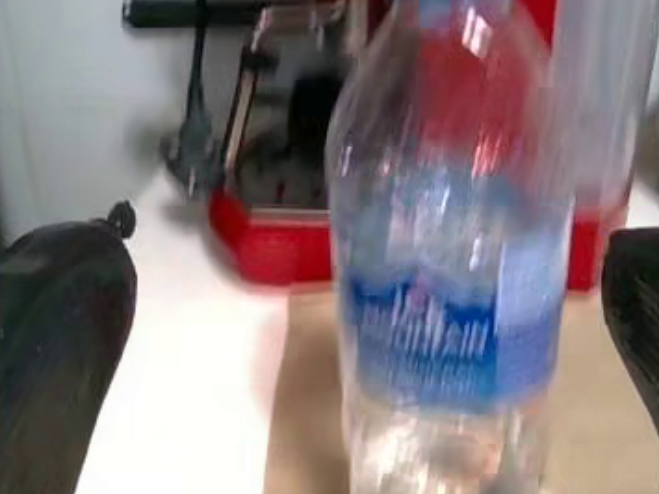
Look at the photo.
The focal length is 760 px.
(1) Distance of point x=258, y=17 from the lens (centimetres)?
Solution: roughly 43.1 centimetres
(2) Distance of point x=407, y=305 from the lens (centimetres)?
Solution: roughly 18.3 centimetres
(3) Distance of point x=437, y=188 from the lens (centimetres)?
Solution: roughly 17.4 centimetres
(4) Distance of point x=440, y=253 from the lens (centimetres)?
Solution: roughly 17.8 centimetres
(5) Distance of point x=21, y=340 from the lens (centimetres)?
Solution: roughly 6.6 centimetres
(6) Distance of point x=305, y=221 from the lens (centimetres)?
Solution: roughly 44.2 centimetres
